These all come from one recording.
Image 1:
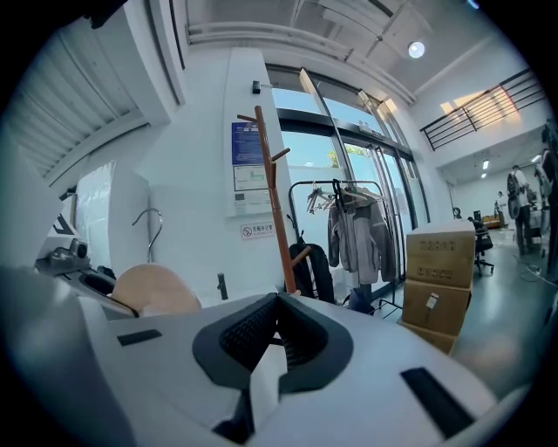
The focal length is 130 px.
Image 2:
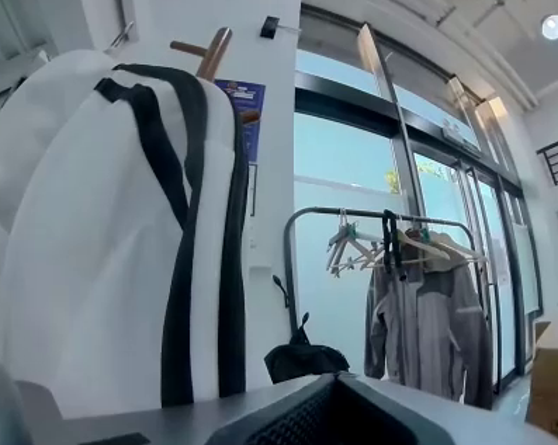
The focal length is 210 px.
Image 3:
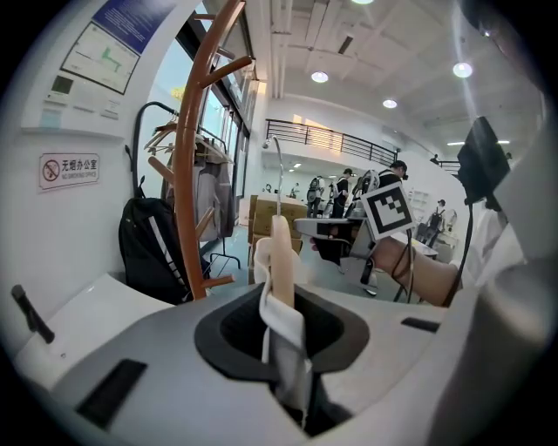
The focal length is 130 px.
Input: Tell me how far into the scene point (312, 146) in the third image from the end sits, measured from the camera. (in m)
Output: 1.539 m
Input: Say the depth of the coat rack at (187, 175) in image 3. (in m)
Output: 0.182 m
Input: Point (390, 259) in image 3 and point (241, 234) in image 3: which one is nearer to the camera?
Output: point (390, 259) in image 3
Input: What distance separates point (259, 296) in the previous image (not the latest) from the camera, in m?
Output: 0.685 m
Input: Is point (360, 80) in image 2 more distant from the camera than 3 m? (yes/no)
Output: no
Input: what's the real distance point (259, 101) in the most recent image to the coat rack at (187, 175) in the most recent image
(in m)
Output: 4.561 m
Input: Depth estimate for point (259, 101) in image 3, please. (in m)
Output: 3.106 m
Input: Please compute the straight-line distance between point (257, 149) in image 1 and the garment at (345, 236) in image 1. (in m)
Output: 1.068 m
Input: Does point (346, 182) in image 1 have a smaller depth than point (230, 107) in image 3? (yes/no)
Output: yes
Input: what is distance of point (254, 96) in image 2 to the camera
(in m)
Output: 0.937 m
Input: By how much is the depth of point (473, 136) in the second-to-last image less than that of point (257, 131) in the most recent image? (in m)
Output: 1.405 m
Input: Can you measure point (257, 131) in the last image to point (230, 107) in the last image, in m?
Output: 1.848 m
